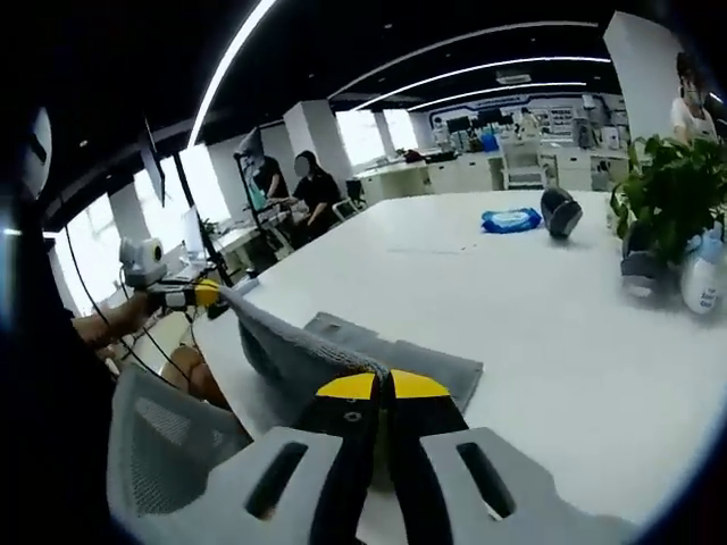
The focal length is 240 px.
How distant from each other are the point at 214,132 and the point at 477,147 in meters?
4.881

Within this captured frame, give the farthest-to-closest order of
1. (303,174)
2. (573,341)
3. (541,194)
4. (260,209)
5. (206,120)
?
(206,120) > (303,174) > (260,209) > (541,194) > (573,341)

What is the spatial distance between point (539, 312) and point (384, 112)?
6974 millimetres

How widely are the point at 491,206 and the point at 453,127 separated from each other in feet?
18.399

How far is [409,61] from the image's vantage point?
3.427 metres

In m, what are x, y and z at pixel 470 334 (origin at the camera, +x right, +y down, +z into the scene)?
(0.142, 0.106, 0.332)

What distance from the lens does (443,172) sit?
2687 mm

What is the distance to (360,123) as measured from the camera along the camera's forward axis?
5485 mm

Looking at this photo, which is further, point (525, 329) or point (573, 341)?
point (525, 329)

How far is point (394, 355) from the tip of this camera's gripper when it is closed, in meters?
0.228

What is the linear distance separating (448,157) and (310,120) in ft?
9.364

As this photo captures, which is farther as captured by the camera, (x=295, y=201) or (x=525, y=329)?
(x=295, y=201)

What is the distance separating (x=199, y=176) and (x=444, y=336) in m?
5.033

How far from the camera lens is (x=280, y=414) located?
0.281 m

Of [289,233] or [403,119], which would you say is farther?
[403,119]

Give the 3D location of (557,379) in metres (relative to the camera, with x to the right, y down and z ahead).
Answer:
(0.222, 0.142, 0.207)

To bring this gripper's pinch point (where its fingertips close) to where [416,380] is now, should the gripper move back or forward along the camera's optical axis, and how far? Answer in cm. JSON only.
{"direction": "back", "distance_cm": 3.2}

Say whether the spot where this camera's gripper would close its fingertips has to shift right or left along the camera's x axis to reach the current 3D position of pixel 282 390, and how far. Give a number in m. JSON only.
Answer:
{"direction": "left", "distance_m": 0.163}

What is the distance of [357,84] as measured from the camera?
412.3 cm

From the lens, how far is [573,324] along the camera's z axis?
26.4cm

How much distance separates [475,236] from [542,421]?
0.519 m

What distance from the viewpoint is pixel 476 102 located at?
5.262 m

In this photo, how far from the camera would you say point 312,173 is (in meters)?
2.235

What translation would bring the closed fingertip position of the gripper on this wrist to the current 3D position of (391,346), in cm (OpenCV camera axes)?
(1.2, 7.3, 23.0)

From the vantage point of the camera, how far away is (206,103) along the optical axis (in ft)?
6.497

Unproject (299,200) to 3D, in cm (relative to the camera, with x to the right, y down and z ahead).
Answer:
(-81.2, -67.3, 237.5)

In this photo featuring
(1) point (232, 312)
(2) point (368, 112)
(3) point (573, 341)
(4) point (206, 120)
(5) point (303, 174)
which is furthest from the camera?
(2) point (368, 112)
